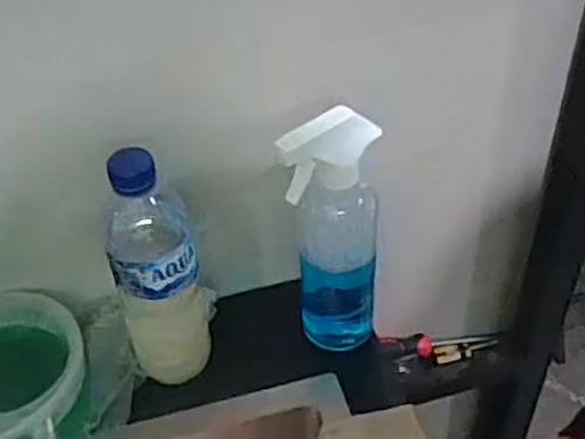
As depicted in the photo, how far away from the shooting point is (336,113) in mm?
492

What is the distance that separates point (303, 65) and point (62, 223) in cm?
24.4

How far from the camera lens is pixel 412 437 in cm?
56.3

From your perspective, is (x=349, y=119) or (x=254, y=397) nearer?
(x=349, y=119)

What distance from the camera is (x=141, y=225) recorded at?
1.786 ft

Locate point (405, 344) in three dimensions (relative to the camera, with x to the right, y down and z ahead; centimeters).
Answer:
(12.7, 14.1, 81.5)

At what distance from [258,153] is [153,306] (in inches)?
6.15

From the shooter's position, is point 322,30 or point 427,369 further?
point 427,369

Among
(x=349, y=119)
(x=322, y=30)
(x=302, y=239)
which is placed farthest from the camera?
(x=302, y=239)

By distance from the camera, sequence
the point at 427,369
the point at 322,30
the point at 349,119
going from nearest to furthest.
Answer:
the point at 349,119 → the point at 322,30 → the point at 427,369

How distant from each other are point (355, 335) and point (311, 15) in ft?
0.90

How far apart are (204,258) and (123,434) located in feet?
0.55

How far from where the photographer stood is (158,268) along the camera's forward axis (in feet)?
1.67

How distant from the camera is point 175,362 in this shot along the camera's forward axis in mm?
593

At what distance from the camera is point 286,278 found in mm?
697

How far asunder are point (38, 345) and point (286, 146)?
0.976ft

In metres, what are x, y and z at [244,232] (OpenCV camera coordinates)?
(-0.043, 0.012, 0.645)

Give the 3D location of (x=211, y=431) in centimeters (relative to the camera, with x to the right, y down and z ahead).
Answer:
(-6.6, 17.3, 58.5)

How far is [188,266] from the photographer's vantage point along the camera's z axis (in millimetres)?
527

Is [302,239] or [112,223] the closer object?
[112,223]

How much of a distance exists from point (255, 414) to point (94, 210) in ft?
0.71

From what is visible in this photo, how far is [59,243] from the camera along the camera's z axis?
0.61 meters

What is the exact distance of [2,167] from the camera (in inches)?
22.33
